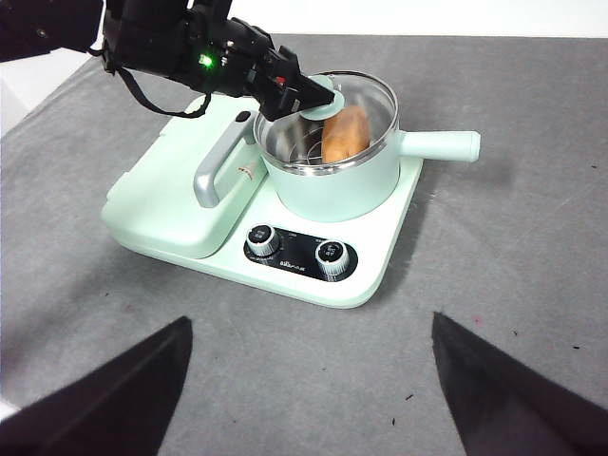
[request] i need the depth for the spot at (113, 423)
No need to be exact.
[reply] about 0.08 meters
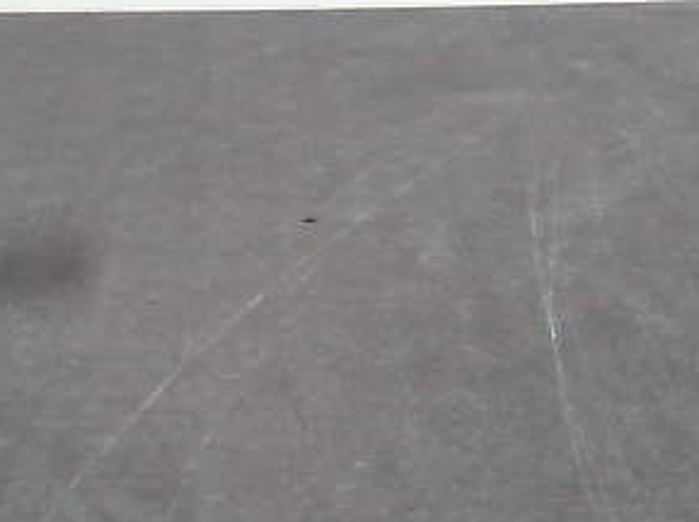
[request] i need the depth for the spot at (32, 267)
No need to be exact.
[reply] about 0.41 meters
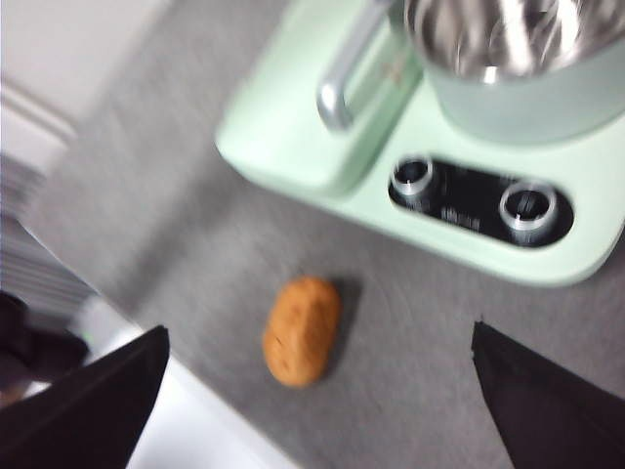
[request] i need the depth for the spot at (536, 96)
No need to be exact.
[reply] about 0.27 meters
